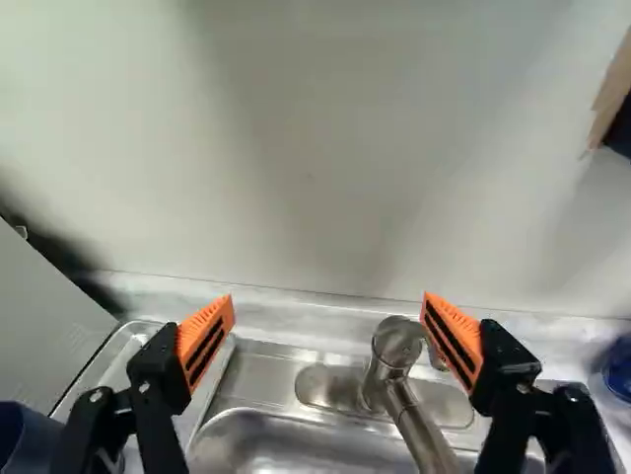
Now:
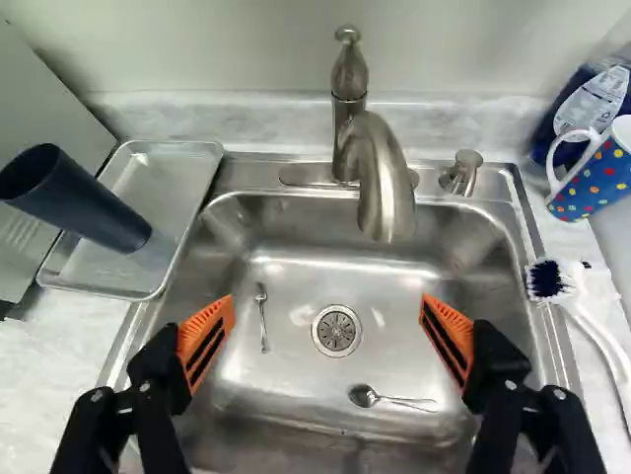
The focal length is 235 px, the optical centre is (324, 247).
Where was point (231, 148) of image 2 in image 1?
[245, 334]
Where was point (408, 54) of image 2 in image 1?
[453, 281]
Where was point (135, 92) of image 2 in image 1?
[151, 276]
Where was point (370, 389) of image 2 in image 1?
out of view
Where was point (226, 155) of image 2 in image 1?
[238, 346]
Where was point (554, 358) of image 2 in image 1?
out of view
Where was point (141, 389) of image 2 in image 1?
on the gripper
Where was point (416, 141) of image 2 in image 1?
hidden
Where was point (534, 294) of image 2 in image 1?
out of view
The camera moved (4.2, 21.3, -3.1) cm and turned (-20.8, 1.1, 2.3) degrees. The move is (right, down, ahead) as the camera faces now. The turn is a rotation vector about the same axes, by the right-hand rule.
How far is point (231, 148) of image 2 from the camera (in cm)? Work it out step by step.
Match in image 1: (245, 334)
Lens distortion: small
With the camera's turn undone = (245, 334) rotated by (20.8, -1.1, -2.3) degrees = (247, 248)
Shift in y = 248 - 148 = 100 px
Pixels from centre = 248 - 247 = 1 px
Depth = (focal length * move down - pixels from centre * move ahead) / shift = (235 * 21.3 - 1 * (-3.1)) / 100 = (5005.5 - (-3.1)) / 100 = 5008.6 / 100 = 50.1 cm
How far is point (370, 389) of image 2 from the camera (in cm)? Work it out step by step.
Match in image 1: out of view, so can't triangulate
Depth ~ 47.7 cm
